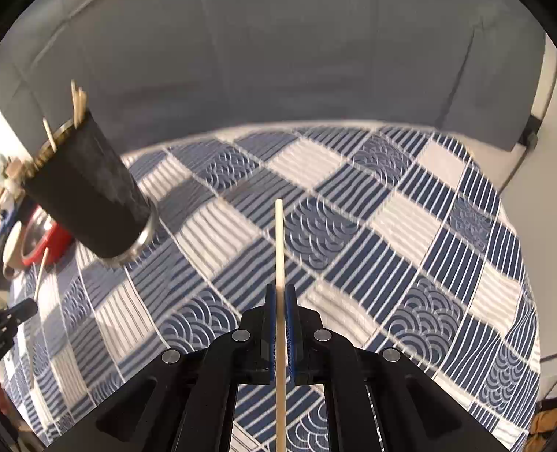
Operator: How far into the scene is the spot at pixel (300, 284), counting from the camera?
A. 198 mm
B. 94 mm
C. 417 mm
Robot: A
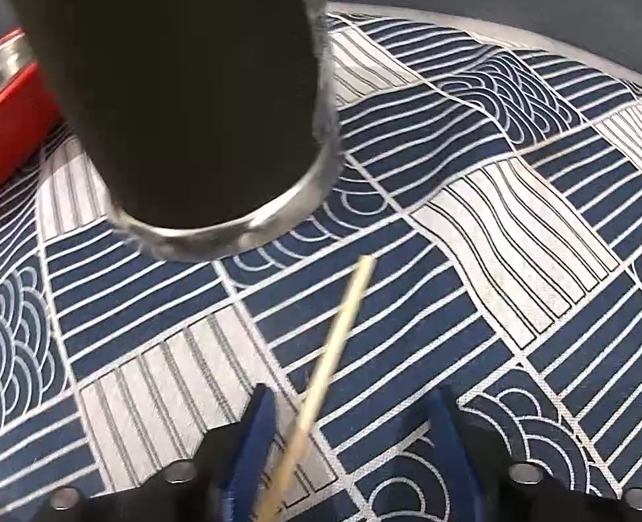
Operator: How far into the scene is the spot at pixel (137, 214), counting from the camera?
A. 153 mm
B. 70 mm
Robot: A
